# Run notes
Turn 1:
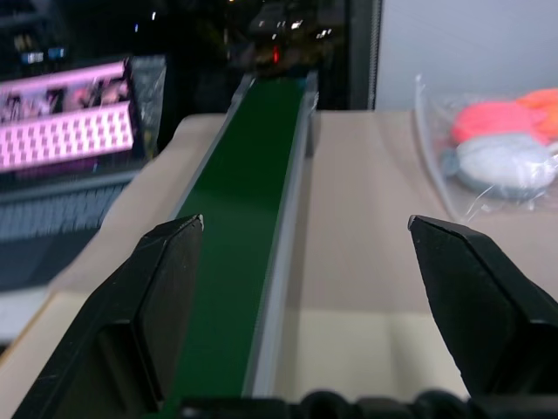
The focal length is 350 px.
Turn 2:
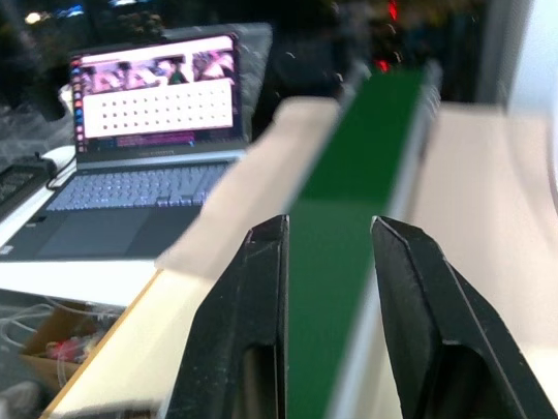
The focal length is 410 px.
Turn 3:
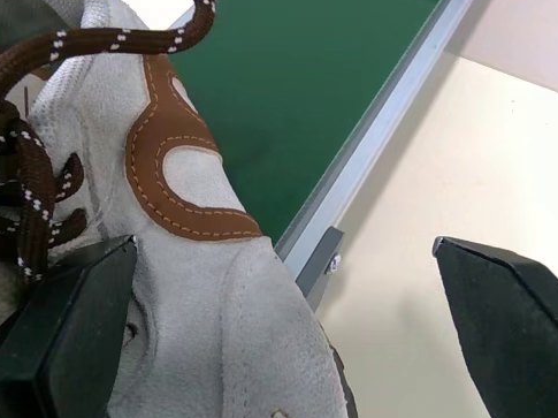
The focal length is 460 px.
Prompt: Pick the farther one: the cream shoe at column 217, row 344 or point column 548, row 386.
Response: the cream shoe at column 217, row 344

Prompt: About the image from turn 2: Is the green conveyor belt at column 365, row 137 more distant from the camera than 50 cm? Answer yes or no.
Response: no

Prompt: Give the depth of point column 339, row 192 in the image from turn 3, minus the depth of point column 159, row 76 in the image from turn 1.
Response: -65.8 cm

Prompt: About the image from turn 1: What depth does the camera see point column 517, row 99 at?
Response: about 42.3 cm

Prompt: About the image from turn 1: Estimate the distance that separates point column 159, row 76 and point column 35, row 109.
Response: about 30.2 cm

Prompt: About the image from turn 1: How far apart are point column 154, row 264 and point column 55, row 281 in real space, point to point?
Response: about 29.8 cm

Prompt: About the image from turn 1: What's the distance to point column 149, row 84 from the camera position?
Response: about 81.5 cm

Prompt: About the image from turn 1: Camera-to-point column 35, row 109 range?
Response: about 57.9 cm

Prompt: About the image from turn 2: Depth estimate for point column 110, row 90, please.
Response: about 70.2 cm

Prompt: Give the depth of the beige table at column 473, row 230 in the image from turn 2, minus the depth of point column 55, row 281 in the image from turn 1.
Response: 6.8 cm

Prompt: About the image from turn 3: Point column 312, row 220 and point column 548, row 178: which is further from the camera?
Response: point column 548, row 178

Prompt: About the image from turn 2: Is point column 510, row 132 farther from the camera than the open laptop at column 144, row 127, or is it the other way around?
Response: the open laptop at column 144, row 127

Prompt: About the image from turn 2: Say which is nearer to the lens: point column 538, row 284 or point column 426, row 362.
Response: point column 426, row 362

